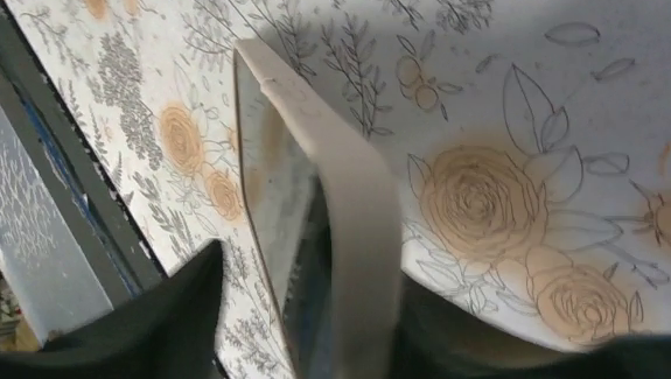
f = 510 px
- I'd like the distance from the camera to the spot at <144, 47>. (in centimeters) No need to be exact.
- About 27 centimeters.
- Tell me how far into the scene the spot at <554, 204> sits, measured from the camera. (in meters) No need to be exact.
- About 0.15 meters.
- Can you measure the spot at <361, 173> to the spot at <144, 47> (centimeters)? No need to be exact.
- About 22 centimeters.
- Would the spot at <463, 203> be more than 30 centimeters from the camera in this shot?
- No.
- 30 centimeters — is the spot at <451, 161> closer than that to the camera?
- Yes.
